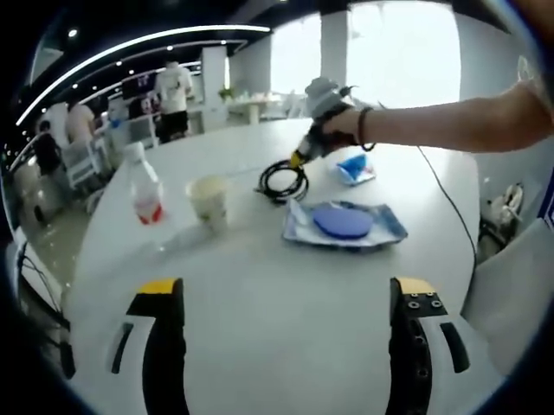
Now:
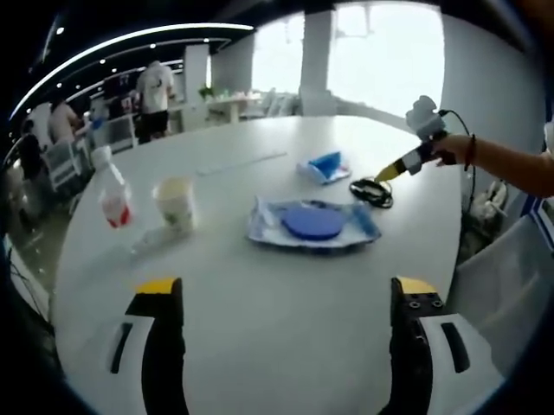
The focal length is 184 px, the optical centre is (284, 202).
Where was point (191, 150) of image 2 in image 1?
[217, 151]
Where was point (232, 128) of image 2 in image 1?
[255, 129]
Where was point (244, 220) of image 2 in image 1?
[279, 219]
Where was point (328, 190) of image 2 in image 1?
[355, 191]
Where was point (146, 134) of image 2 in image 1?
[166, 134]
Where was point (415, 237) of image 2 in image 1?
[436, 238]
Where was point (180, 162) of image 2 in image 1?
[206, 161]
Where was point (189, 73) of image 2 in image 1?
[207, 75]
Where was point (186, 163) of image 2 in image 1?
[213, 163]
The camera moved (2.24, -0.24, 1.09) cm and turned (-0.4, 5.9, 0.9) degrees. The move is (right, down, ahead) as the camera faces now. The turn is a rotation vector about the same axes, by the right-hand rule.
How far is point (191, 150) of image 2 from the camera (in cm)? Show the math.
Match in image 1: (217, 151)
Lens distortion: too large to triangulate
Estimated depth ≈ 59.6 cm
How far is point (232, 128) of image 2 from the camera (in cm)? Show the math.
Match in image 1: (255, 129)
Lens distortion: too large to triangulate
Estimated depth ≈ 87.1 cm
